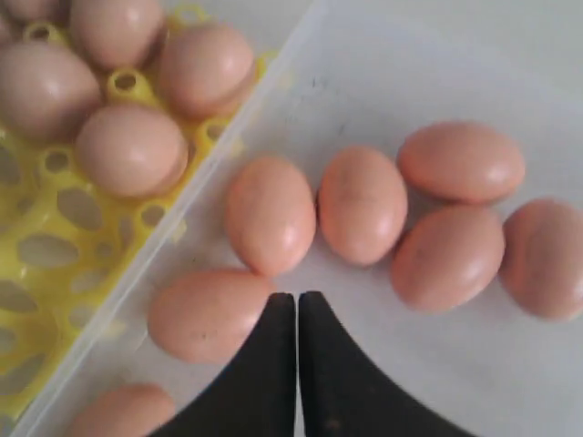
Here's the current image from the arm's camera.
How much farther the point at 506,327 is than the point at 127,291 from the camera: 1.9 in.
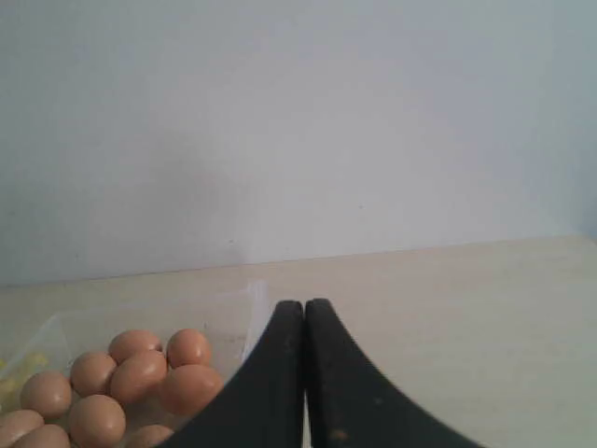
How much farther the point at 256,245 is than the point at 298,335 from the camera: 24.8 in.
